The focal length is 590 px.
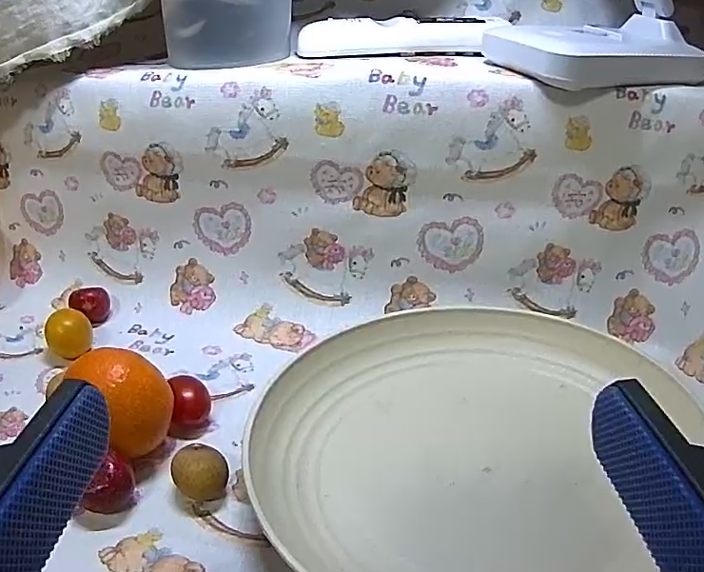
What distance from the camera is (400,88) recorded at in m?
0.288

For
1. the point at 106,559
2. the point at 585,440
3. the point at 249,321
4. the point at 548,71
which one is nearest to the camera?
the point at 106,559

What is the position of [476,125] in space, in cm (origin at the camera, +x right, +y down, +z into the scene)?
(6.4, -8.2, 28.8)

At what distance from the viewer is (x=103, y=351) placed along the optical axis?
23.2 centimetres

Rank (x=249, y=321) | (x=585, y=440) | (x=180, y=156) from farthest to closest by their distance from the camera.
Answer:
(x=249, y=321)
(x=180, y=156)
(x=585, y=440)

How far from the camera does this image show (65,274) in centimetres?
36.3

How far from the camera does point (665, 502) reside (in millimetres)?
81

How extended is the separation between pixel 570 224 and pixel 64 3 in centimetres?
31.5

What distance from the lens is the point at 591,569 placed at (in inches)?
7.21

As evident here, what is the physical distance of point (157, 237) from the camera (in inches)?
13.64

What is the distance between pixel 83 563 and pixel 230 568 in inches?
2.24

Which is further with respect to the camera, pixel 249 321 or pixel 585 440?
pixel 249 321

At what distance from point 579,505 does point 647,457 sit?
14.0cm

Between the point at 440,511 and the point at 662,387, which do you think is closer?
the point at 440,511

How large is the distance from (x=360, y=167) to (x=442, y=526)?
18.8 cm

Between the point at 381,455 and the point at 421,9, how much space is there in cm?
29.5

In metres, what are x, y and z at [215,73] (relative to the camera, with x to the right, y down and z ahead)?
(-0.076, -0.116, 0.302)

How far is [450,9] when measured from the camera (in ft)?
1.204

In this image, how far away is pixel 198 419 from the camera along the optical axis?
0.257m

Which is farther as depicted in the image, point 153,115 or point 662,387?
point 153,115

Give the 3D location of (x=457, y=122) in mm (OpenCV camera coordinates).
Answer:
(54, -83, 289)

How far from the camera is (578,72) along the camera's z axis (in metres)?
0.257

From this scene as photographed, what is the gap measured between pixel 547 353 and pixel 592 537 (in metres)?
0.112
